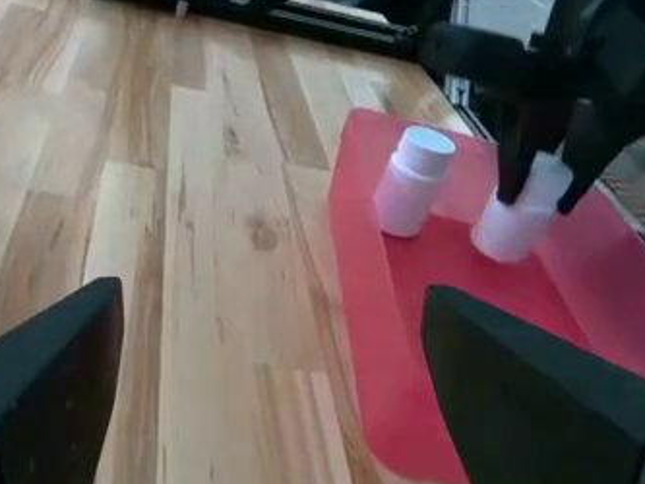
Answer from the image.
farther from camera: the point at x=644, y=299 or the point at x=45, y=287?
point at x=644, y=299
How far away does the point at x=76, y=299 sit from the point where this was shot in inches? Just the number.
3.6
What's the distance from my viewpoint to the point at x=349, y=70 in inches? Just the number.
28.0
What's nearer the camera in this picture, the point at x=111, y=215 or the point at x=66, y=306?
point at x=66, y=306
How long would a straight line from the point at x=66, y=306 to the point at x=349, y=70 be in inches? Just the number.
26.0
Where along the depth axis is the point at x=554, y=231, counting from the camera in inches? Just the number.
19.7
I want to know how far the point at x=76, y=299 is from the point at x=644, y=299. (Unit: inches) Just the number.
15.4
Please estimate how far the point at x=554, y=231 lies from the point at x=111, y=215. (Unit: inches) Just the number.
12.9
